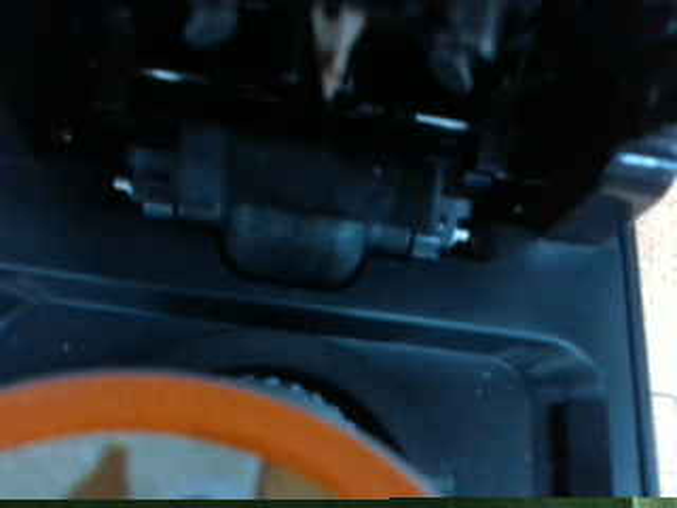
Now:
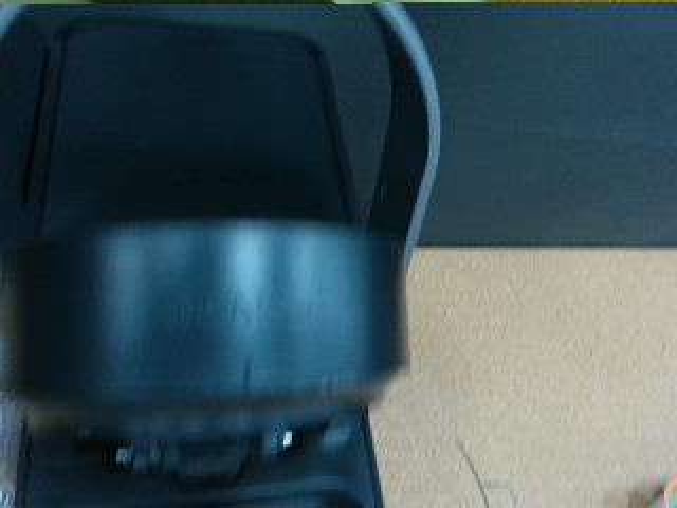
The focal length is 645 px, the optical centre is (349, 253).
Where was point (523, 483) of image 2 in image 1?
out of view
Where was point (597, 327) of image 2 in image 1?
out of view
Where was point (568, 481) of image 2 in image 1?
out of view
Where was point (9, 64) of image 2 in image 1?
out of view
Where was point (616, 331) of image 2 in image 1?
out of view
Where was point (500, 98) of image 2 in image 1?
out of view
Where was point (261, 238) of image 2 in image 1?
out of view
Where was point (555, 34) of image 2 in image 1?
out of view
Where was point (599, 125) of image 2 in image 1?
out of view
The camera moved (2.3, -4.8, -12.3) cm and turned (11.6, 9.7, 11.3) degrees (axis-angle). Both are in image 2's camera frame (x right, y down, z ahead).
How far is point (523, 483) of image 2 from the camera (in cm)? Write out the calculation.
In image 1: out of view, so can't triangulate
Estimated depth ≈ 52.9 cm
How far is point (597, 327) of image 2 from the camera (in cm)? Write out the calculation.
In image 1: out of view, so can't triangulate
Estimated depth ≈ 63.8 cm
